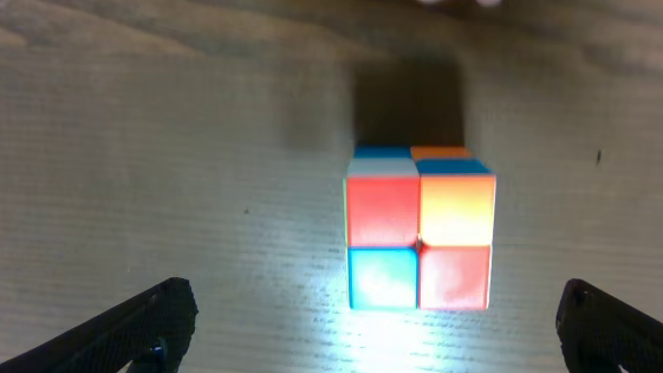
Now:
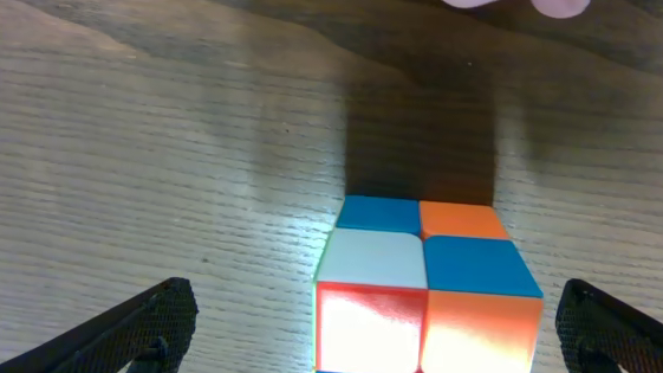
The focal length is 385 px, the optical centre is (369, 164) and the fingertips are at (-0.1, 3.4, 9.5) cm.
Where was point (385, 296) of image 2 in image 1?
[392, 184]
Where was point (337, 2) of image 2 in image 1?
[342, 8]
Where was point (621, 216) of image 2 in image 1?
[557, 148]
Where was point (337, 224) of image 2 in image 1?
[353, 158]
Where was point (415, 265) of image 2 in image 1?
[410, 169]
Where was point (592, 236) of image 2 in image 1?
[539, 166]
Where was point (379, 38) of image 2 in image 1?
[373, 31]
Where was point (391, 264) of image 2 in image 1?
[394, 167]
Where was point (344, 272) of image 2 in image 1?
[363, 173]
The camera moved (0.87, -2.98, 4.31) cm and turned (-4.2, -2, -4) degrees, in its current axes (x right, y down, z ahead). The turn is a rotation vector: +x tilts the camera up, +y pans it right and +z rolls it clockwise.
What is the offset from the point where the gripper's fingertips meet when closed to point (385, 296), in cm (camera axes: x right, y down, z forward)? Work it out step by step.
Same point in image 1: (392, 184)
Lens distortion: small
With the camera's turn undone = (392, 184) rotated by (4.2, 2, 4) degrees = (405, 158)
Disparity in y = 158 - 296 = -138 px
Pixels from centre = 158 - 164 = -6 px
Depth = (focal length * move down - pixels from centre * move ahead) / disparity = (385 * (-2.98) - (-6) * 4.31) / (-138) = (-1147.3 - (-25.86)) / (-138) = -1121.44 / (-138) = 8.1 cm
Right of the camera = (x - centre x) * depth / focal length = (385 - 369) * 8.1 / 385 = 0.3 cm
Down from the camera = (y - centre y) * depth / focal length = (296 - 164) * 8.1 / 385 = 2.8 cm
Offset = (right, down, depth) - fingertips = (0.3, 2.8, 8.1) - (-0.1, 3.4, 9.5) = (0.4, -0.6, -1.4) cm
Between the fingers? maybe
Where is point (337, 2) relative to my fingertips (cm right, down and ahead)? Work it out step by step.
Same point in image 1: (342, 8)
Lens distortion: small
With the camera's turn undone = (342, 8) rotated by (4.2, 2, 4) degrees = (367, -27)
Disparity in x = 367 - 337 = 30 px
Pixels from centre = 367 - 369 = -2 px
Depth = (focal length * move right - pixels from centre * move ahead) / disparity = (385 * 0.87 - (-2) * 4.31) / 30 = (334.95 - (-8.62)) / 30 = 343.57 / 30 = 11.5 cm
Right of the camera = (x - centre x) * depth / focal length = (337 - 369) * 11.5 / 385 = -1.0 cm
Down from the camera = (y - centre y) * depth / focal length = (2 - 164) * 11.5 / 385 = -4.8 cm
Offset = (right, down, depth) - fingertips = (-1.0, -4.8, 11.5) - (-0.1, 3.4, 9.5) = (-0.9, -8.2, 2.0) cm
Between the fingers? no
